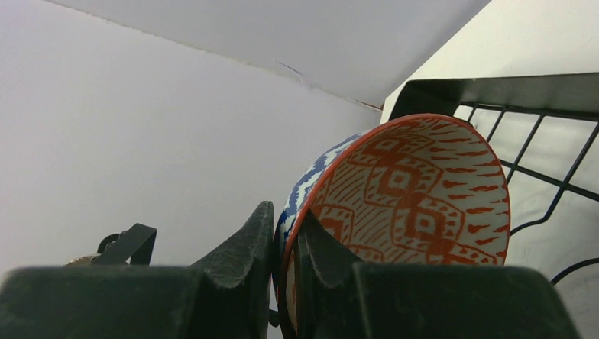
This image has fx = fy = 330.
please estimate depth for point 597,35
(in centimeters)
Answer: about 19.4 cm
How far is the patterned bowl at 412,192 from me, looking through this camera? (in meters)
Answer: about 0.165 m
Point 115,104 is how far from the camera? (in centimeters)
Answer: about 52.5 cm
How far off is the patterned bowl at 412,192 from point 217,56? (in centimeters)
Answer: about 50.0 cm
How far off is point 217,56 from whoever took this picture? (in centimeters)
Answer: about 57.3 cm
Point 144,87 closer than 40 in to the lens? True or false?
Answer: true
